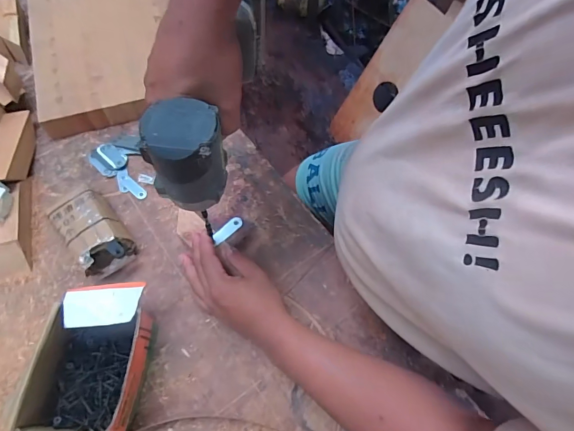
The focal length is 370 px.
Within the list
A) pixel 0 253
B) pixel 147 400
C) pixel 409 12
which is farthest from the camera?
pixel 409 12

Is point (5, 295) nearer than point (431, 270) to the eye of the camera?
No

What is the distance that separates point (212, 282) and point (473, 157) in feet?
0.941

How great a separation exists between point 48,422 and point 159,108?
0.352 meters

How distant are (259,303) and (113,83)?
1.440 ft

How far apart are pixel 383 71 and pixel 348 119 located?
0.839 feet

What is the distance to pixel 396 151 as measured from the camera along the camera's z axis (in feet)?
0.958

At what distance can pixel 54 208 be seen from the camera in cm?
47.9

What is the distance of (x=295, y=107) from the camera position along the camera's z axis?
66.24 inches

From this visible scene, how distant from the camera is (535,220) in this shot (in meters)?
0.182

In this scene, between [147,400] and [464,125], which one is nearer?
[464,125]

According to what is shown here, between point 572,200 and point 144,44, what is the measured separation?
2.129 ft

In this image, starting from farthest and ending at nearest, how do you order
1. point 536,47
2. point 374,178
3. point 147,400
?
point 147,400
point 374,178
point 536,47

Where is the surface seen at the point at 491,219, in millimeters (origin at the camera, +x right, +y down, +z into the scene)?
(109, 3, 205)

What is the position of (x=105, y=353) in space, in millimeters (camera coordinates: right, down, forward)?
(-210, 159, 411)

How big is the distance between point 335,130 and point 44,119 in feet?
4.158

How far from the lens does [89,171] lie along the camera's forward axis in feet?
1.837

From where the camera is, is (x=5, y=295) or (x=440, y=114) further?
(x=5, y=295)

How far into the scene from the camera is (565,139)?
0.179m

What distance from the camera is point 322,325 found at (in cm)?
46.7

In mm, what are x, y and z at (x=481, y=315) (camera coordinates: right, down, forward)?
(107, 56, 210)

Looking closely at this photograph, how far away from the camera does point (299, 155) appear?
1.668 meters

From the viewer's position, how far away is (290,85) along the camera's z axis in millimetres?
1786
